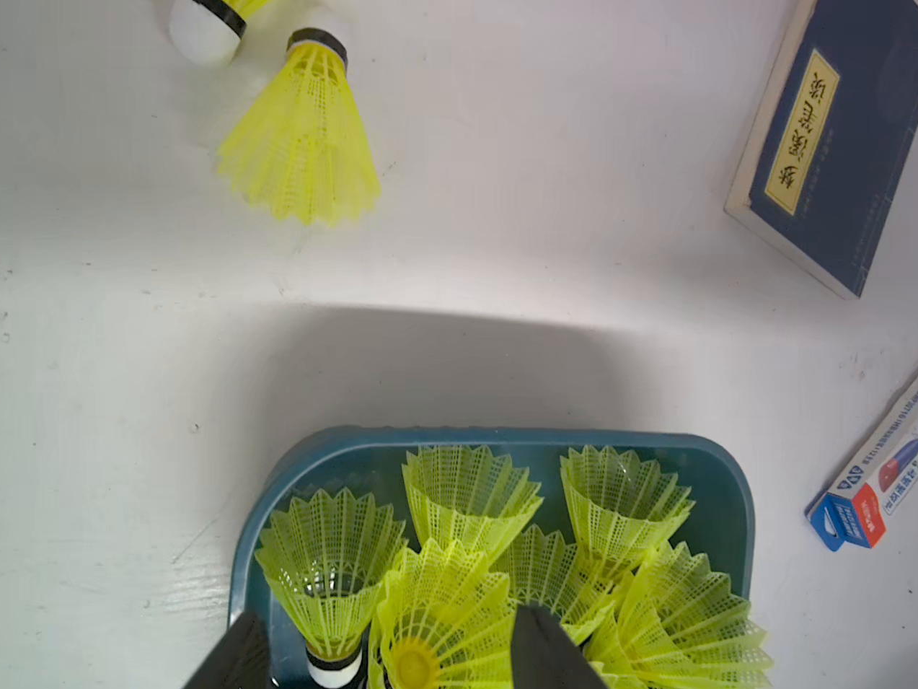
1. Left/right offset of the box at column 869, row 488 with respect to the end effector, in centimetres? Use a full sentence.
The lateral move that lines the hand up with the box at column 869, row 488 is 32.6 centimetres to the right.
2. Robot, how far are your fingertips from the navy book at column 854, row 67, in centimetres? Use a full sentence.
The Euclidean distance from the gripper fingertips to the navy book at column 854, row 67 is 42.6 centimetres.
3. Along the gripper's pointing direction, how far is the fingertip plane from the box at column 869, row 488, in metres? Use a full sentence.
Along the gripper's pointing direction, the box at column 869, row 488 lies ahead of the fingertips by 0.197 metres.
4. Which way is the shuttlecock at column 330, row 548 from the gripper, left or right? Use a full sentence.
To center on the shuttlecock at column 330, row 548, the arm must translate left.
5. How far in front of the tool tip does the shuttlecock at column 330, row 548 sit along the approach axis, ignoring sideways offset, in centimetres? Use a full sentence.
For the fingertips to be even with the shuttlecock at column 330, row 548, the arm must advance 9.2 centimetres.
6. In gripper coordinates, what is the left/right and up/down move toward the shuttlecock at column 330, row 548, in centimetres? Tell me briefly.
You'd move 2.9 centimetres to the left and 7.8 centimetres down.
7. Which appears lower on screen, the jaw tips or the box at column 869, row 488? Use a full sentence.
In the frame, the jaw tips appear lower than the box at column 869, row 488.
